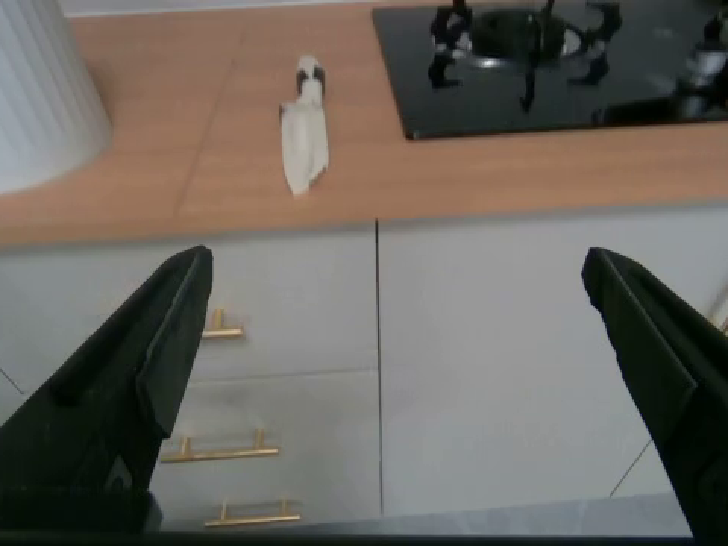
I need to know which of the spot at pixel (567,354) and the spot at pixel (366,220) is farther from the camera.
=> the spot at pixel (567,354)
I need to know which of the spot at pixel (578,381) and the spot at pixel (651,255) is farther from the camera.
=> the spot at pixel (578,381)
At what distance from the camera does the spot at pixel (519,257) appear (millimetres)?
=> 426 mm
